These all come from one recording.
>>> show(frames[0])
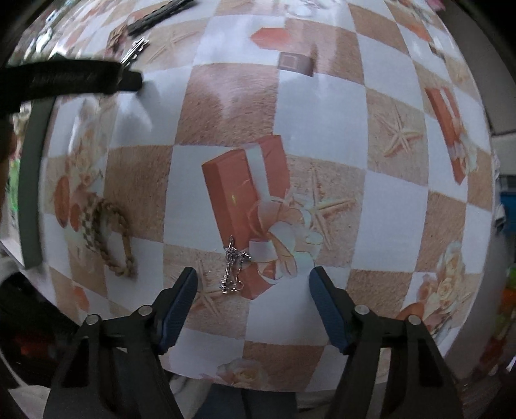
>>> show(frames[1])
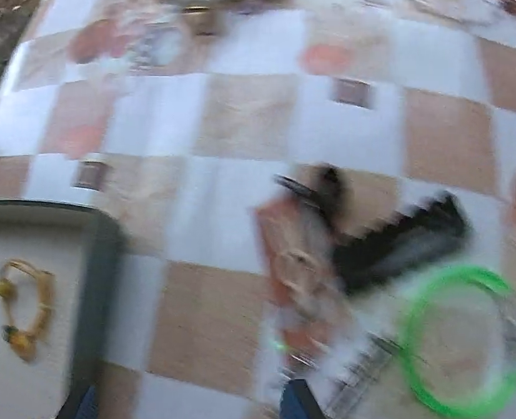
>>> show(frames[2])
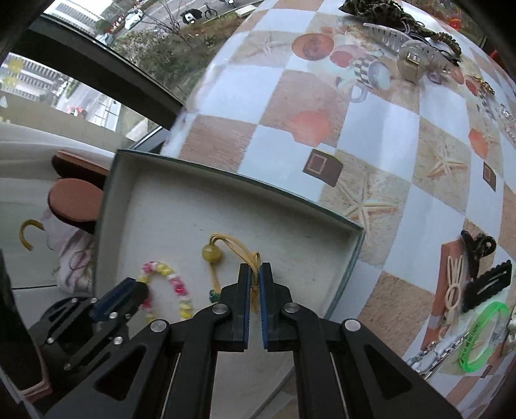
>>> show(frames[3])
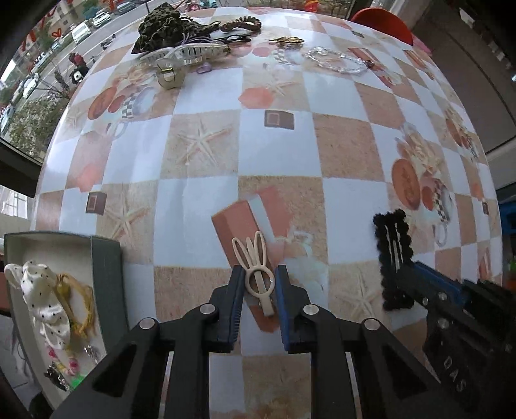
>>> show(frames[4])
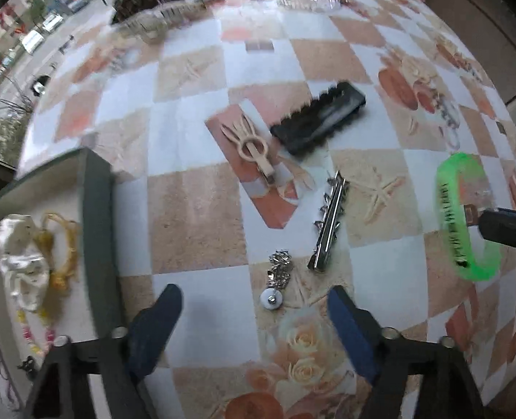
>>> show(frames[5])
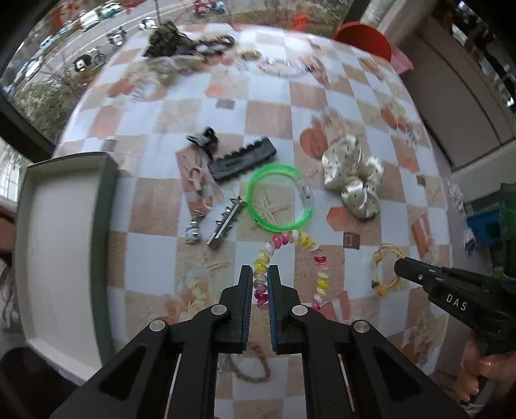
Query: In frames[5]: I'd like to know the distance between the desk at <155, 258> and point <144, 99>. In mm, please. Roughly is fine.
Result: about 238 mm
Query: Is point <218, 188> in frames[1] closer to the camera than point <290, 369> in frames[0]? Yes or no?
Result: no
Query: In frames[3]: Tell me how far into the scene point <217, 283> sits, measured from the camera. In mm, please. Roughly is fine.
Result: about 130 mm
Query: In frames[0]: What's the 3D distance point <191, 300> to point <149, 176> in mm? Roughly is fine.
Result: about 80 mm
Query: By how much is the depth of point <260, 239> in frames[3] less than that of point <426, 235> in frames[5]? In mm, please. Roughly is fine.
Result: 105 mm
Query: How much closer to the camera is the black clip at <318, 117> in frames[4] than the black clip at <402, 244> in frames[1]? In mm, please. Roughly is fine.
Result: 48 mm
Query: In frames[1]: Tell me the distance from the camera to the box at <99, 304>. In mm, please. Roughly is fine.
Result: about 197 mm
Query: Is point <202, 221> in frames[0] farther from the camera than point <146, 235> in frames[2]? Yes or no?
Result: no
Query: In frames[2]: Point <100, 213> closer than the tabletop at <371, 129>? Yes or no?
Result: no
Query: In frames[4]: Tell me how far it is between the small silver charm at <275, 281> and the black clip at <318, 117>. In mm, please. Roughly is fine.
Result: about 113 mm
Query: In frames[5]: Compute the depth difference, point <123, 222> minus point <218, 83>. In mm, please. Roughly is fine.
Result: about -57 mm
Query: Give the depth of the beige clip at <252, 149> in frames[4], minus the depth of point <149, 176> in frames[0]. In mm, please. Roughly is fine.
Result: 30 mm
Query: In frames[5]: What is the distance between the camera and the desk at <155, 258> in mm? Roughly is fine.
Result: about 189 mm
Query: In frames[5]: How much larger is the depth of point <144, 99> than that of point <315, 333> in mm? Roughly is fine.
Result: about 166 mm
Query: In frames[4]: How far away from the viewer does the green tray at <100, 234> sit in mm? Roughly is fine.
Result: about 117 mm
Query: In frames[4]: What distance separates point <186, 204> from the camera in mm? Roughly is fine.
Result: about 139 mm
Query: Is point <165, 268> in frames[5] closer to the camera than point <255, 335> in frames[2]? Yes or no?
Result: no
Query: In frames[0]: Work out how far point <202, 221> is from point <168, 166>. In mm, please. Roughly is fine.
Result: about 41 mm
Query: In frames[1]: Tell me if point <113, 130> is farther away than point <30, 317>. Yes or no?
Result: yes
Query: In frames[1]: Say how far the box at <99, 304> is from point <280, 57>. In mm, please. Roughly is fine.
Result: about 197 mm
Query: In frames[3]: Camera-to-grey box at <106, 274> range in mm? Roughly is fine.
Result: about 104 mm
